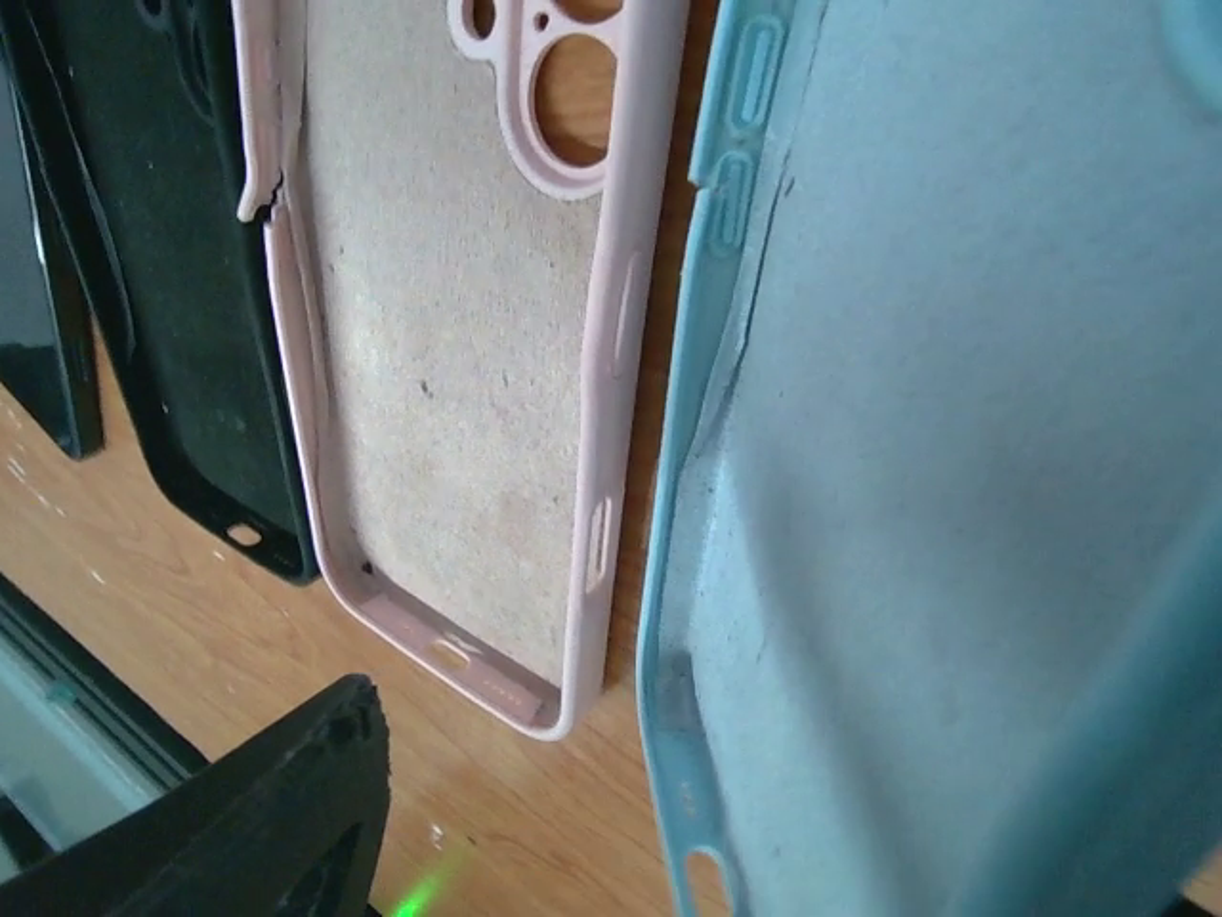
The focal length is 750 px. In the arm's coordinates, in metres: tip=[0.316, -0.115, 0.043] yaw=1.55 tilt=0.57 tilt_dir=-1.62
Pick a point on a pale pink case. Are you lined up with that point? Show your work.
Pale pink case: pixel (642, 33)
Going straight down, the gripper lands at: (717, 597)
Gap right in the picture ≈ -0.014 m
Gap up in the picture ≈ 0.078 m
Picture right, in the arm's axes = (cos(yaw), sin(yaw)) = (cos(1.55), sin(1.55)) = (0.021, 1.000)
Picture up, in the arm's axes = (-sin(yaw), cos(yaw)) = (-1.000, 0.021)
Move = gap right · picture right + gap up · picture up = -0.014 · (0.021, 1.000) + 0.078 · (-1.000, 0.021) = (-0.078, -0.012) m
Goal = tip + move = (0.316, -0.115) + (-0.078, -0.012) = (0.238, -0.127) m
Distance to move = √((-0.078)² + (-0.012)²) = 0.079 m
Lined up (within 0.02 m)? 0.079 ≥ 0.02, so no
